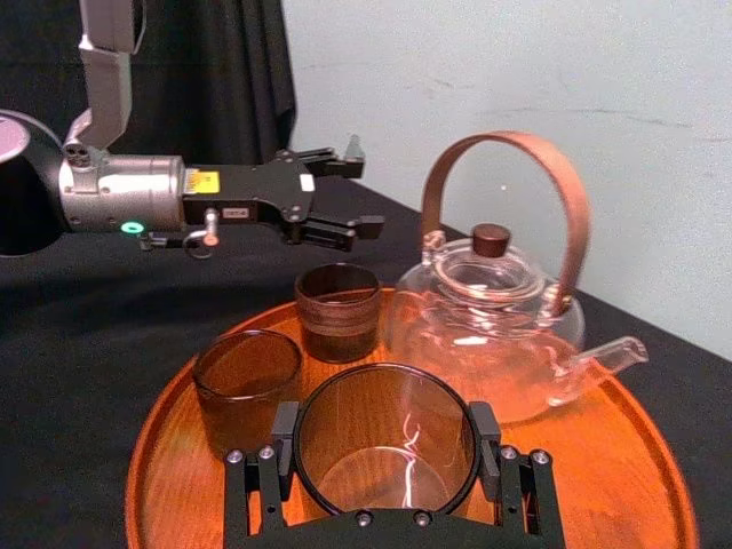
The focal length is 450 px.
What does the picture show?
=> A robot gripper holds a clear cup over a round wooden tray with a glass teapot and two other cups, while another robot arm reaches in from the left.
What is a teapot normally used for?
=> It is used for brewing and pouring tea.
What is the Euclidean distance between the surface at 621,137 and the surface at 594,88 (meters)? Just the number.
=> 0.056
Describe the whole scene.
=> A round orange-brown wooden tray sits on a black surface, holding a glass teapot with a curved handle and two dark-tinted cups. A gripper in the foreground has a clear cup between its fingers, and a second robot arm extends from the left. Behind them are a black curtain and a pale wall.
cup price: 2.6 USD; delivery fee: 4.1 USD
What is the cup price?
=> The cup price is 2.6 USD.
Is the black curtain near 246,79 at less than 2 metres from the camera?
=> yes
